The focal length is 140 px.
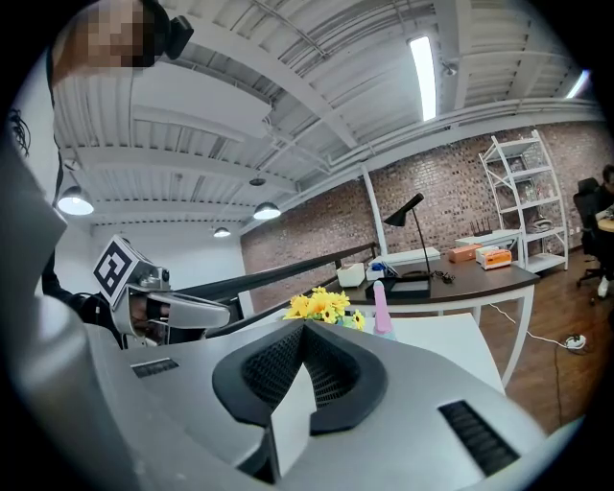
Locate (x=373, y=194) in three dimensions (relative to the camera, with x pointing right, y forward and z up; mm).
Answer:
(1302, 2637, 983)

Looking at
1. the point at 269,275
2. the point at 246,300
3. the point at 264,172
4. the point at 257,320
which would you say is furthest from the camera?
the point at 246,300

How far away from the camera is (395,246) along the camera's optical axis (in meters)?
2.557

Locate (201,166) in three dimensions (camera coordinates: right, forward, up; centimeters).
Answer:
(-188.3, 206.5, 138.3)

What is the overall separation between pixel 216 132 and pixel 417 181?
3336mm

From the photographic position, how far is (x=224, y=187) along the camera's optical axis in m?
3.318

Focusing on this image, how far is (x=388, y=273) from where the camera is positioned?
0.980 metres

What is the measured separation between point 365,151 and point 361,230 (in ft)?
5.306

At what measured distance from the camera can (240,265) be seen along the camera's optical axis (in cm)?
570.8

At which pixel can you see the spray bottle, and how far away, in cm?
(382,310), 16.8 cm

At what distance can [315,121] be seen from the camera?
1931 millimetres

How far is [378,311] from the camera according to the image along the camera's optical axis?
170mm

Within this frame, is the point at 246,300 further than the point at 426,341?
Yes

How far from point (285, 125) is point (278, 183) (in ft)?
5.183

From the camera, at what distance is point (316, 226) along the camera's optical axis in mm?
3746

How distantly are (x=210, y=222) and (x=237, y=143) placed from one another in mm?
4030

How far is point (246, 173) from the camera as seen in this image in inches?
106.45
